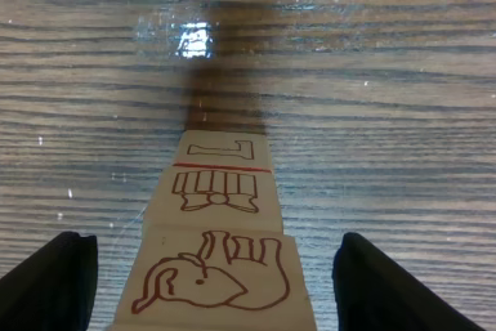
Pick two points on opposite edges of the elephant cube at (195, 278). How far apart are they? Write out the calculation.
True span ~ 2.9 cm
Opposite edges: (131, 273), (305, 287)
Apparent span = sqrt((305 - 131)**2 + (287 - 273)**2) = 175 px
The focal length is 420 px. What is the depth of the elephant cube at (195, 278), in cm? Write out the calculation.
Depth = focal length * true span / apparent span = 420 * 2.9 / 175 = 7.0 cm
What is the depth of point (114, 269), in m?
0.165
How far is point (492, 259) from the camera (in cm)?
15.0
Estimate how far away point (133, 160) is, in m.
0.152
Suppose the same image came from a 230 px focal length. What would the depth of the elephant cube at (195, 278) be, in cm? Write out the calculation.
Depth = focal length * true span / apparent span = 230 * 2.9 / 175 = 3.8 cm
